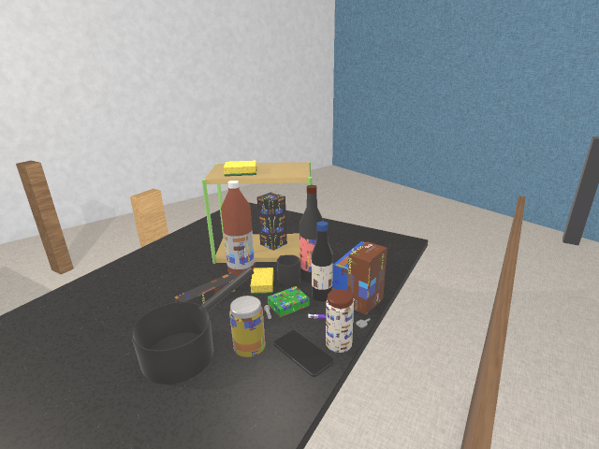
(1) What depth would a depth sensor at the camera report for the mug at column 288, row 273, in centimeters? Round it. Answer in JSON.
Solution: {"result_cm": 111}
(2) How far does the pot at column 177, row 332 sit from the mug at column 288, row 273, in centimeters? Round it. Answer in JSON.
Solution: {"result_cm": 35}
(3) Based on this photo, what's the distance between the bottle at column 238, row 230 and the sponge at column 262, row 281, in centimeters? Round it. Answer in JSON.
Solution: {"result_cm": 17}
